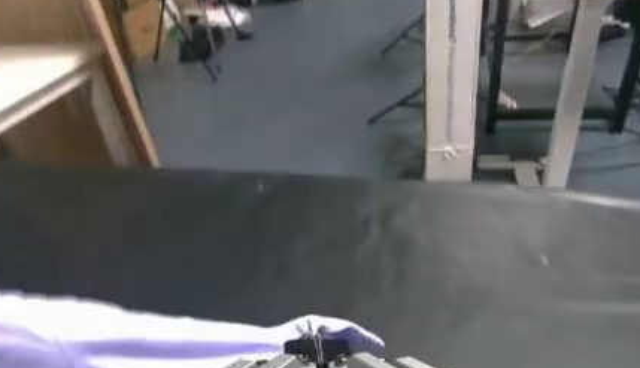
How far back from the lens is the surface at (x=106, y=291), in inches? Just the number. 16.7
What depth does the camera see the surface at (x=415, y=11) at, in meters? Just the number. 4.129
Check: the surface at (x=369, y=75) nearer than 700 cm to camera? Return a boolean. True
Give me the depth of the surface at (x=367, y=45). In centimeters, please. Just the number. 351.9
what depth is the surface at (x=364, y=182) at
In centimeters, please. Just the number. 52.9
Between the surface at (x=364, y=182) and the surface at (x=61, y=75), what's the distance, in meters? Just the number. 0.889
